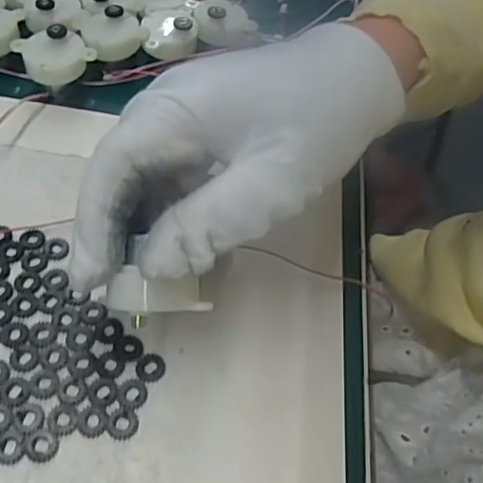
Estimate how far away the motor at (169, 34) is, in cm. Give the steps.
Opposite edges: (142, 29), (197, 29)
Real span ~ 3.1 cm
Apparent span = 197 - 142 = 55 px
Focal length ~ 580 px
Distance = focal length * real span / apparent span = 580 * 3.1 / 55 = 32.7 cm
